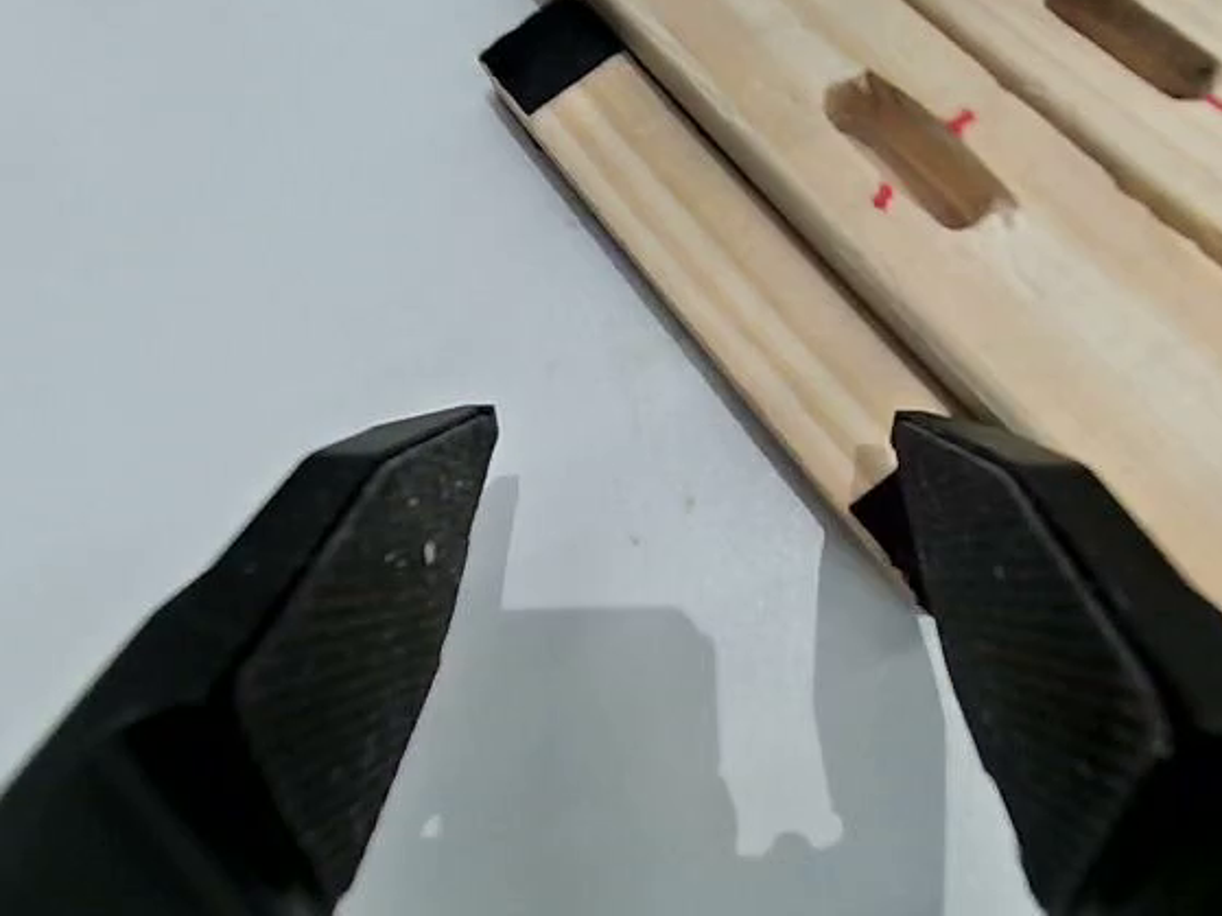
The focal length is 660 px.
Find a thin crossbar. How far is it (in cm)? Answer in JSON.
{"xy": [724, 283], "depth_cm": 13.1}
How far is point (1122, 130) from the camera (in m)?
0.126
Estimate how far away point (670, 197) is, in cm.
13.9
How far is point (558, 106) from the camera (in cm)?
15.0
